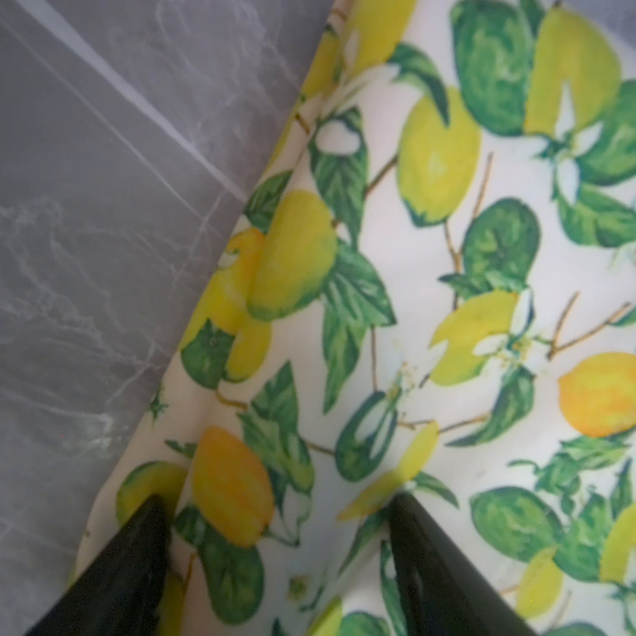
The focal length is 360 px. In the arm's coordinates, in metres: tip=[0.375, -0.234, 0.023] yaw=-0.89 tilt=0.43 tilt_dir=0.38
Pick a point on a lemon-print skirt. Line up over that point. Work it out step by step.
Lemon-print skirt: pixel (496, 321)
Going straight down, the gripper lands at: (282, 513)
Offset right in the image ≈ 0.044 m
Offset up in the image ≈ 0.049 m
Image right, in the arm's axes = (cos(yaw), sin(yaw)) = (cos(-0.89), sin(-0.89)) = (0.629, -0.777)
Image up, in the arm's axes = (-sin(yaw), cos(yaw)) = (0.777, 0.629)
Move = offset right × image right + offset up × image up = 0.044 × (0.629, -0.777) + 0.049 × (0.777, 0.629) = (0.066, -0.003) m
New position = tip + move = (0.375, -0.234) + (0.066, -0.003) = (0.441, -0.237) m
Distance to move = √(0.066² + (-0.003)²) = 0.066 m
Lined up before the move (within 0.02 m)? 0.066 ≥ 0.02, so no
